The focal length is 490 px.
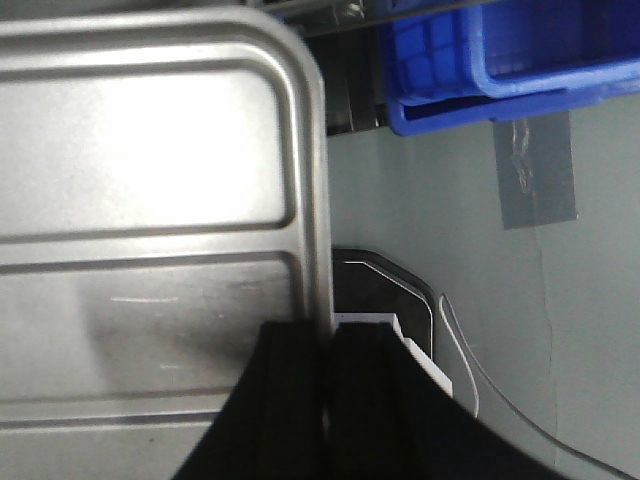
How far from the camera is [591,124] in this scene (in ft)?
3.68

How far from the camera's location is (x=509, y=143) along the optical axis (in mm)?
1116

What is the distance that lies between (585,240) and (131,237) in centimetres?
99.9

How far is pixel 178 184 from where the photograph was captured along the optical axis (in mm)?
112

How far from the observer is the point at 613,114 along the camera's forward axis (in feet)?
3.58

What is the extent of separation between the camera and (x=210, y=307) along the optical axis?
0.394 feet

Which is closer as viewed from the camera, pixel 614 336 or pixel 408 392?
pixel 408 392

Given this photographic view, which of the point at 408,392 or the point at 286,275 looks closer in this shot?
the point at 408,392

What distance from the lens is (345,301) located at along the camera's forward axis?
1132mm

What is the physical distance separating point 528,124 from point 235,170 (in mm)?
1172

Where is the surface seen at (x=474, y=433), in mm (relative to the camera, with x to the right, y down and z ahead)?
(24, 32, 75)

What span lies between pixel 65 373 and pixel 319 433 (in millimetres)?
79

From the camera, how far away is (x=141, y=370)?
125 mm

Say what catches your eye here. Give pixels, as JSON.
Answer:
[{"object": "blue box", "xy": [500, 59]}, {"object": "thin cable", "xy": [466, 361]}]

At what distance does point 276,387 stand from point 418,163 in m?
0.85

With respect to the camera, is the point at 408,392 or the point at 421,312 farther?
the point at 421,312

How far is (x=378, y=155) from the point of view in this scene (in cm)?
101.0

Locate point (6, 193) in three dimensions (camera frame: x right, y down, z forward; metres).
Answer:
(-0.072, -0.007, 0.112)
